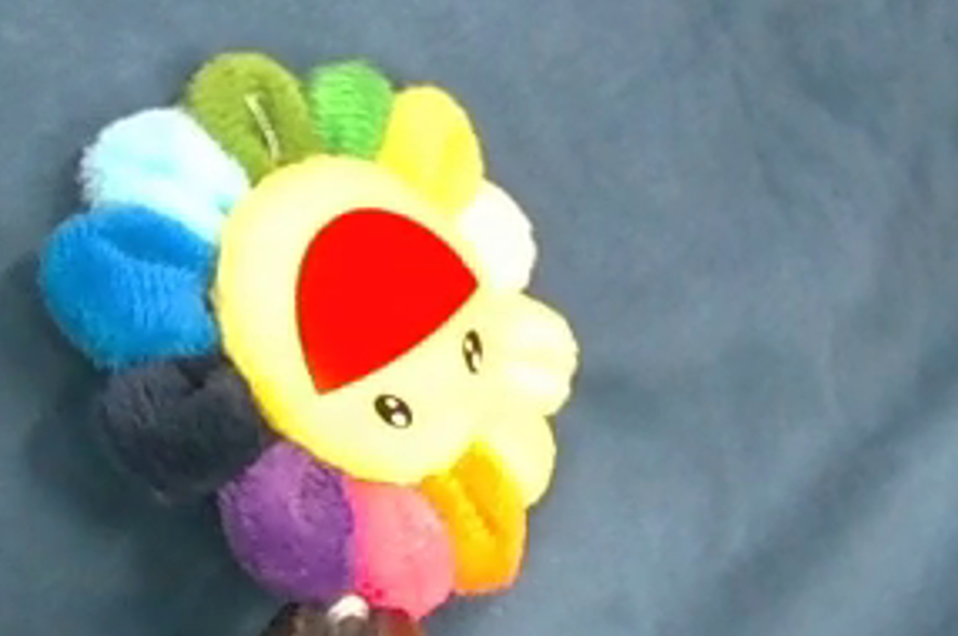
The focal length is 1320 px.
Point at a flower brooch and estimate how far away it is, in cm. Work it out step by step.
Pixel: (286, 272)
Edges: (203, 67), (432, 606)
Span in the image = sqrt((432 - 203)**2 + (606 - 67)**2) = 586 px
True span ~ 6.8 cm
Depth = focal length * true span / span in the image = 1320 * 6.8 / 586 = 15.3 cm
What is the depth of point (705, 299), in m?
0.206
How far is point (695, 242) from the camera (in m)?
0.204
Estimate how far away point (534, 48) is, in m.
0.187
